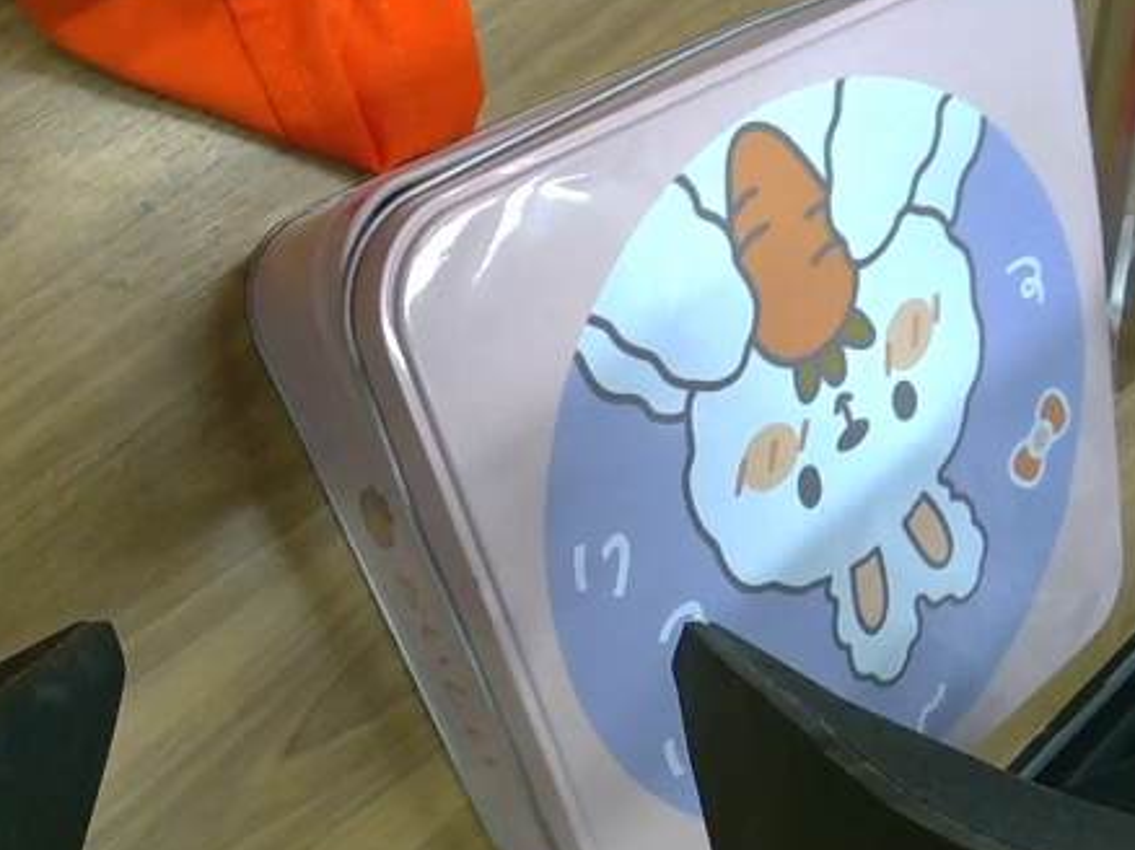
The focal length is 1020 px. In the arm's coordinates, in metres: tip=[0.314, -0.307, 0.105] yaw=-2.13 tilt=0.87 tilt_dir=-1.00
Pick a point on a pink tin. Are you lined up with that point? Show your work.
Pink tin: at (732, 338)
Spot straight below the gripper: (234, 563)
Error right in the picture: about 0.079 m
Error up in the picture: about 0.047 m
Picture right, in the arm's axes = (cos(yaw), sin(yaw)) = (cos(-2.13), sin(-2.13)) = (-0.531, -0.848)
Picture up, in the arm's axes = (-sin(yaw), cos(yaw)) = (0.848, -0.531)
Move = error right * picture right + error up * picture up = 0.079 * (-0.531, -0.848) + 0.047 * (0.848, -0.531) = (-0.002, -0.092) m
Target = tip + move = (0.314, -0.307) + (-0.002, -0.092) = (0.312, -0.399) m
Distance to move = sqrt((-0.002)^2 + (-0.092)^2) = 0.092 m
Lined up (within 0.02 m)? 0.092 >= 0.02, so no
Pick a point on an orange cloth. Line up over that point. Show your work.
Orange cloth: at (301, 11)
Spot straight below the gripper: (234, 563)
Error right in the picture: about 0.012 m
Error up in the picture: about 0.113 m
Picture right, in the arm's axes = (cos(yaw), sin(yaw)) = (cos(-2.13), sin(-2.13)) = (-0.531, -0.848)
Picture up, in the arm's axes = (-sin(yaw), cos(yaw)) = (0.848, -0.531)
Move = error right * picture right + error up * picture up = 0.012 * (-0.531, -0.848) + 0.113 * (0.848, -0.531) = (0.089, -0.070) m
Target = tip + move = (0.314, -0.307) + (0.089, -0.070) = (0.403, -0.377) m
Distance to move = sqrt(0.089^2 + (-0.070)^2) = 0.113 m
Lined up already (within 0.02 m)? 0.113 >= 0.02, so no
